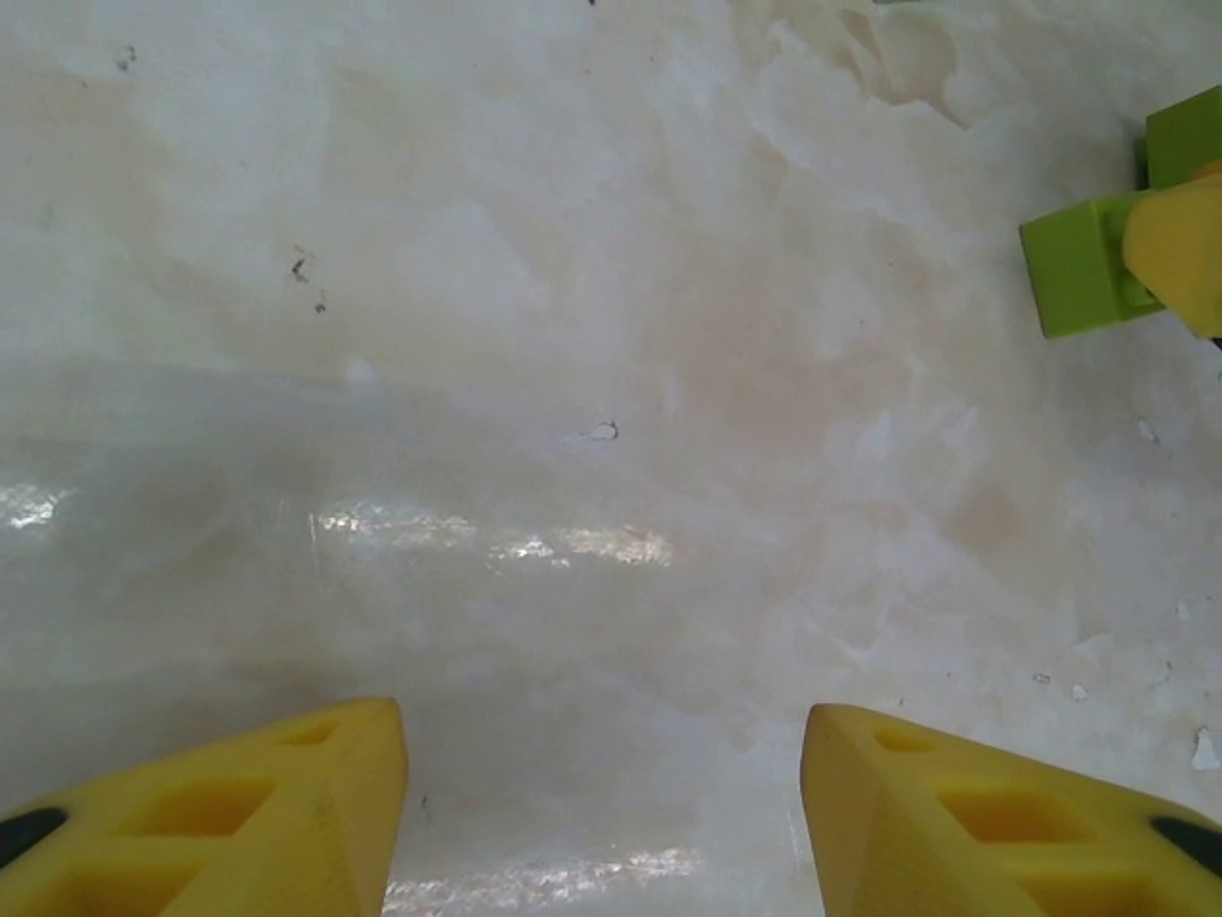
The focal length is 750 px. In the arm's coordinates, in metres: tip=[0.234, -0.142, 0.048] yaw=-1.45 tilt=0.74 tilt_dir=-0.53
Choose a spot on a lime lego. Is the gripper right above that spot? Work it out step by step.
Lime lego: pixel (1085, 268)
Where the gripper would land: (498, 689)
Offset right in the picture ~ 0.146 m
Offset up in the picture ~ 0.093 m
Picture right, in the arm's axes = (cos(yaw), sin(yaw)) = (cos(-1.45), sin(-1.45)) = (0.121, -0.993)
Picture up, in the arm's axes = (-sin(yaw), cos(yaw)) = (0.993, 0.121)
Move = offset right * picture right + offset up * picture up = 0.146 * (0.121, -0.993) + 0.093 * (0.993, 0.121) = (0.110, -0.134) m
Target = tip + move = (0.234, -0.142) + (0.110, -0.134) = (0.344, -0.276) m
Distance to move = sqrt(0.110**2 + (-0.134)**2) = 0.173 m
Lined up (within 0.02 m)? 0.173 >= 0.02, so no
